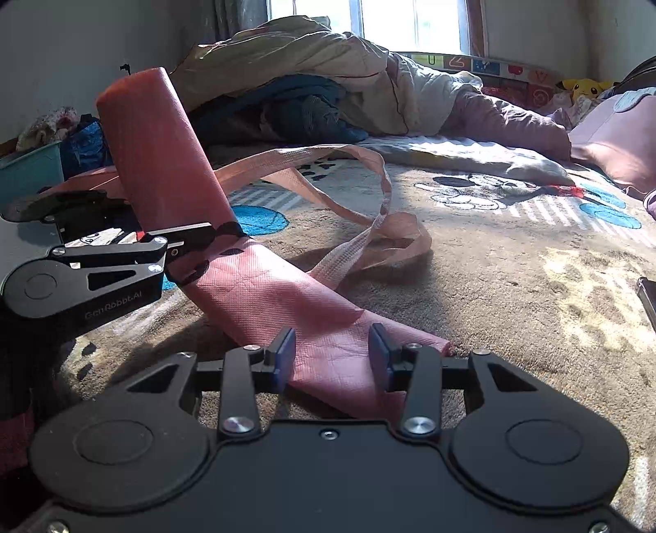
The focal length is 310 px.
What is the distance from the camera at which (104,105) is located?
133mm

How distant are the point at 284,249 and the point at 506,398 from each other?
0.230 m

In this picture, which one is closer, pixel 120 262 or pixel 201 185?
pixel 120 262

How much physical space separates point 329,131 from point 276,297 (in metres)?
0.588

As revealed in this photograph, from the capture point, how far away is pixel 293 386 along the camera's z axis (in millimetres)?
135

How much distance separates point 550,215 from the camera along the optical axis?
313 millimetres

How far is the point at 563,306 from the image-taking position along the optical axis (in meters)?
0.164

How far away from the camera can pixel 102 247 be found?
4.96 inches

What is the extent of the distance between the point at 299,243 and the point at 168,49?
2.545 m

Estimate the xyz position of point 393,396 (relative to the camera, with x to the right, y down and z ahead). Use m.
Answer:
(0.026, 0.055, 0.116)

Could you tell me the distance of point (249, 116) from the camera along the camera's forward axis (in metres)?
0.719

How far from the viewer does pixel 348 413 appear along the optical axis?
0.120 metres

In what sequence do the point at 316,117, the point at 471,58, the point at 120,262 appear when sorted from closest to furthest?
the point at 120,262 → the point at 316,117 → the point at 471,58

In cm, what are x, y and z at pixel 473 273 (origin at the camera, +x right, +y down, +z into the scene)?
(10.8, 0.7, 21.2)

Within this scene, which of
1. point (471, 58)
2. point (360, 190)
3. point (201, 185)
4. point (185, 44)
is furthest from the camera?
point (185, 44)

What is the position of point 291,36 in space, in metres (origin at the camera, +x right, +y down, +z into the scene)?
(-0.100, -0.601, 0.634)

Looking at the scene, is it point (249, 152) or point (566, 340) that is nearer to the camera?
point (566, 340)

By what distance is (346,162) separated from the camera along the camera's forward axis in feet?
1.782

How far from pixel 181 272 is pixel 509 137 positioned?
0.900 metres

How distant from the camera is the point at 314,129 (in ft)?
2.147

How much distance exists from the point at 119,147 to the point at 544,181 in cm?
56.6

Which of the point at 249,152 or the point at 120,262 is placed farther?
the point at 249,152

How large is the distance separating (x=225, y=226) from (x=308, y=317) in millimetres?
89
